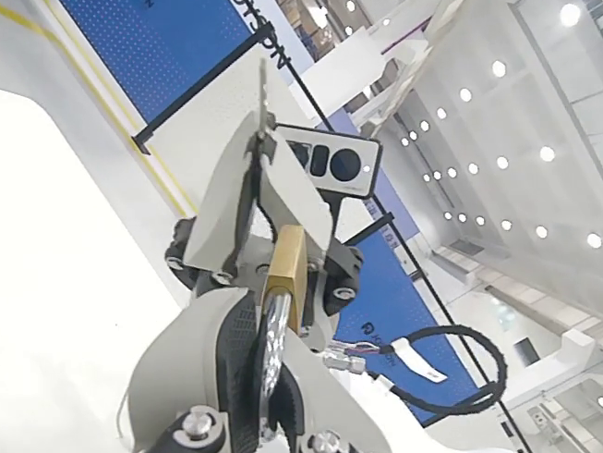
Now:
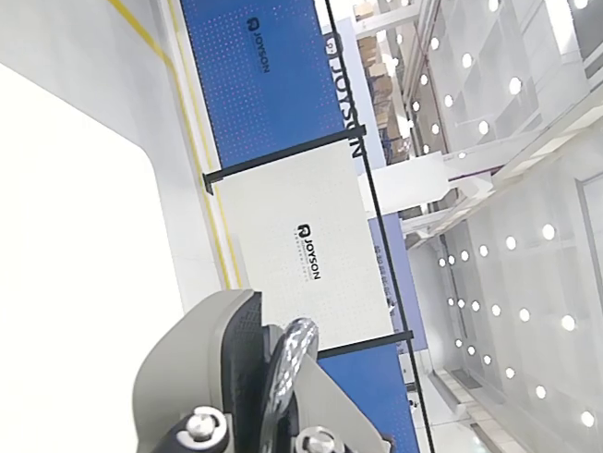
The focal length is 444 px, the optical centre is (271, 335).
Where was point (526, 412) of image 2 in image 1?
[534, 257]
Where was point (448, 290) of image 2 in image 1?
[420, 167]
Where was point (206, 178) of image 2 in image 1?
[136, 140]
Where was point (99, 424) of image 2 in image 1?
[80, 349]
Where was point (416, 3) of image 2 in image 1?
out of view
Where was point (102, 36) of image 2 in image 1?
out of view
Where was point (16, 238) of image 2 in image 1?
out of view
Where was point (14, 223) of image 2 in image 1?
out of view
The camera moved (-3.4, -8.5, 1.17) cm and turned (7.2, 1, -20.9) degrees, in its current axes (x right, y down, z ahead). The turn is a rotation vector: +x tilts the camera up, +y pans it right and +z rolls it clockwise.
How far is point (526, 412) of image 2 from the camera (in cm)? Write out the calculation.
Match in image 1: (534, 257)
Lens distortion: small
Corrected for the turn = (534, 257) rotated by (-7.2, -1, 20.9) degrees = (524, 409)
Disparity in y = 409 − 412 = -3 px, too small to triangulate
Depth by eye ≈ 736.0 cm
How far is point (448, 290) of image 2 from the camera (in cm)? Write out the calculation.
Match in image 1: (420, 167)
Lens distortion: small
Corrected for the turn = (420, 167) rotated by (-7.2, -1, 20.9) degrees = (446, 287)
Disparity in y = 287 − 290 = -3 px, too small to triangulate
Depth by eye ≈ 778.2 cm
